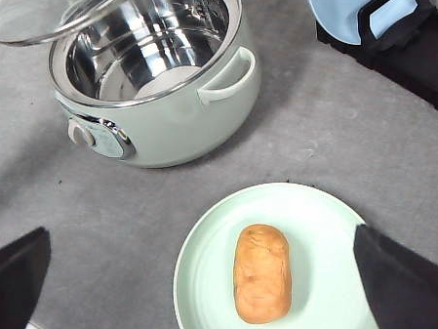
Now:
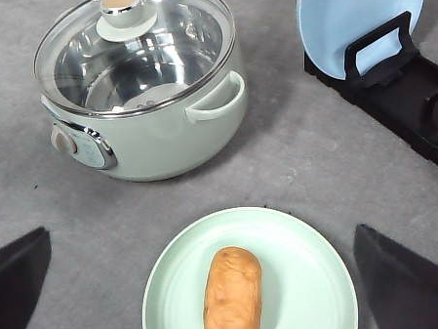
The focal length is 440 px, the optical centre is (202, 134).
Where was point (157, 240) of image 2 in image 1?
[182, 224]
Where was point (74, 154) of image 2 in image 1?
[93, 146]
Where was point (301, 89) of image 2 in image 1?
[316, 59]
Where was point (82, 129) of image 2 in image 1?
[97, 121]
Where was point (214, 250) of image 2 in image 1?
[239, 229]
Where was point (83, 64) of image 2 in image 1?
[93, 57]
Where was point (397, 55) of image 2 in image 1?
[413, 13]
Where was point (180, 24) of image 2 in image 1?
[186, 6]
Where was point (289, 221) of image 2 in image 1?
[313, 194]
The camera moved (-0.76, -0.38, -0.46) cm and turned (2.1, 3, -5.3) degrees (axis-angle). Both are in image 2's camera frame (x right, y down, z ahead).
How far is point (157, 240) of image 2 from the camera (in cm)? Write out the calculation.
In image 1: (182, 224)
Lens distortion: small
Corrected for the turn = (182, 224) rotated by (-2.1, -3, 5.3) degrees = (150, 238)
Parallax in x = 150 - 157 = -7 px, too small to triangulate
Depth: about 49.7 cm
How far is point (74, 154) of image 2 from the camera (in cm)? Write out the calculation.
In image 1: (93, 146)
Lens distortion: small
Corrected for the turn = (93, 146) rotated by (-2.1, -3, 5.3) degrees = (67, 151)
Parallax in x = 67 - 74 = -7 px, too small to triangulate
Depth: about 51.2 cm
